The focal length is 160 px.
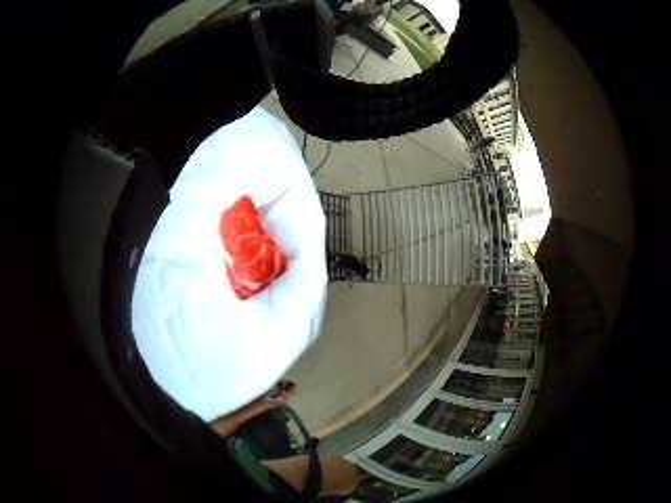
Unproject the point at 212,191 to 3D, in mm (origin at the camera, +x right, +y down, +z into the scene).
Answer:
(-220, -87, 217)

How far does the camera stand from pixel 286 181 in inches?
11.18

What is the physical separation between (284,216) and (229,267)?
0.130 metres

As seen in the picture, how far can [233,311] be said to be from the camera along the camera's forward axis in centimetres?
23.0

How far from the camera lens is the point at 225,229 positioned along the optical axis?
7.87 inches

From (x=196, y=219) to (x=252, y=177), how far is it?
124mm

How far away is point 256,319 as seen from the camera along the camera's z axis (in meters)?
0.249

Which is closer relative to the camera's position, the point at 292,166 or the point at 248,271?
the point at 248,271

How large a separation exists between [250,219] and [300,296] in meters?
0.168

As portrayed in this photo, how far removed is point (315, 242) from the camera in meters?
0.307

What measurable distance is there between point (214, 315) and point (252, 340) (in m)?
0.084

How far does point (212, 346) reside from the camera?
0.199 m

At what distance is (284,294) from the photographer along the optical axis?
27.5 centimetres

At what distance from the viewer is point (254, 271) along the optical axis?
21.0cm

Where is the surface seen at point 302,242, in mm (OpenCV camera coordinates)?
(-72, 0, 296)

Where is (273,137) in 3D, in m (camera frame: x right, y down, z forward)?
(-0.134, -0.211, 0.265)

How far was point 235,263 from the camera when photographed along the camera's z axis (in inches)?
8.07

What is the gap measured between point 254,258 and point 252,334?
0.512 ft

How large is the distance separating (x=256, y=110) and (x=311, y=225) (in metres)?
0.274

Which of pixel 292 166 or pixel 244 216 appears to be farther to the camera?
pixel 292 166
